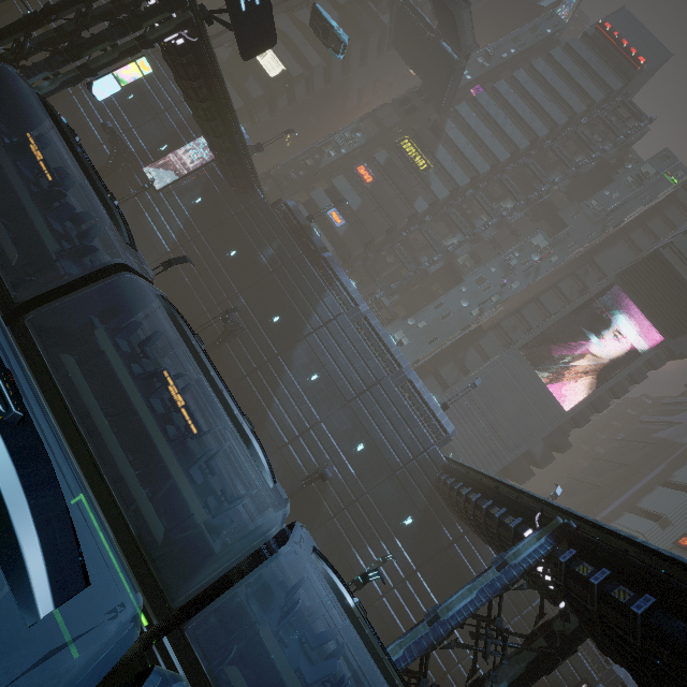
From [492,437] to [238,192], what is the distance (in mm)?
33818

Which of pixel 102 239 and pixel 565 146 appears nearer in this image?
pixel 102 239

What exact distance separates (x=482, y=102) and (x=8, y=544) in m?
53.8

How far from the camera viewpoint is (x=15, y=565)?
102 inches

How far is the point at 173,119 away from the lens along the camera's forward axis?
30.1 metres

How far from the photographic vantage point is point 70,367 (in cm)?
869

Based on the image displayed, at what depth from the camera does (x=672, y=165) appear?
143ft

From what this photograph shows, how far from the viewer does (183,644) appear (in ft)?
24.3

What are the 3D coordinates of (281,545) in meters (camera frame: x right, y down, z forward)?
(-1.49, 4.88, 8.29)

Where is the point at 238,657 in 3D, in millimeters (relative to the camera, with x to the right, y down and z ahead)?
(-2918, 8755, 9578)

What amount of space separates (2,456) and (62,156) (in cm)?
3632

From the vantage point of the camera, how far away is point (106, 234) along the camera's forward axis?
26.4m

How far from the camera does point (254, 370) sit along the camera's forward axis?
1024 inches

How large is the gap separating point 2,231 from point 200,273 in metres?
18.3

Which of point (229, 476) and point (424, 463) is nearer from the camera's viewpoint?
point (229, 476)

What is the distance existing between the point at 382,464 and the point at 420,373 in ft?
56.6

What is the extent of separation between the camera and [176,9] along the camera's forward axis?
16.0 meters

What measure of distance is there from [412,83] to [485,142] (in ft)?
91.5

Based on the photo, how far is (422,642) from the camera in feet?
36.0

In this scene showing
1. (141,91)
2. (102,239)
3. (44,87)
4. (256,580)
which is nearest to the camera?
(256,580)

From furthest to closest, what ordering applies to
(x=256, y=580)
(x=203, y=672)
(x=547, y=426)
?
(x=547, y=426) → (x=256, y=580) → (x=203, y=672)

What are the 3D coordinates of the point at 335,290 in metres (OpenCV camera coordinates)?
(-0.65, -4.30, 27.83)

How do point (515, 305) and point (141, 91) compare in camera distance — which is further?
point (515, 305)
